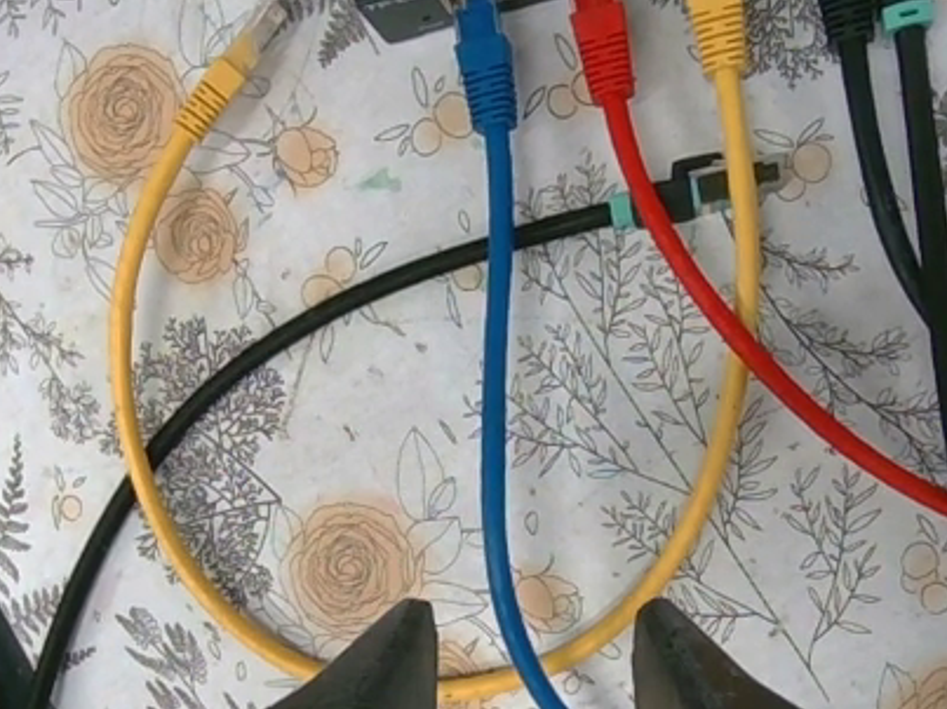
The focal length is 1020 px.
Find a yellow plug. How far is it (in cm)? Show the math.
Location: (226, 73)
Edge pixels: (185, 129), (283, 3)
Size in the image = √((283 − 185)² + (129 − 3)²) = 160 px
Actual size ≈ 4.4 cm
Distance from the camera = focal length × actual size / size in the image = 1020 × 4.4 / 160 = 28.1 cm
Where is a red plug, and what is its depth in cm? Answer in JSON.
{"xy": [593, 1], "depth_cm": 24.6}
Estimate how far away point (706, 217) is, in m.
0.263
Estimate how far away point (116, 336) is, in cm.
27.9
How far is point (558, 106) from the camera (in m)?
0.269
